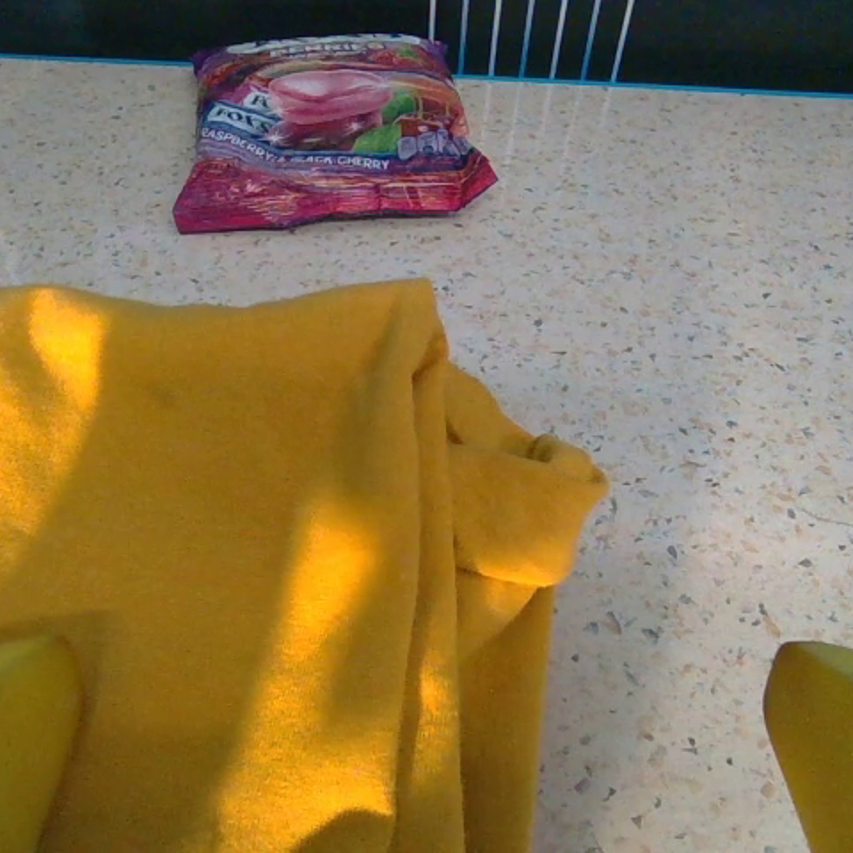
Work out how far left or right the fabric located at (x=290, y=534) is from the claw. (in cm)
Left by 1.9cm.
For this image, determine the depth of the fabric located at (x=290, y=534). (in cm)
10.3cm.
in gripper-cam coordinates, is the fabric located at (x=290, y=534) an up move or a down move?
Up.
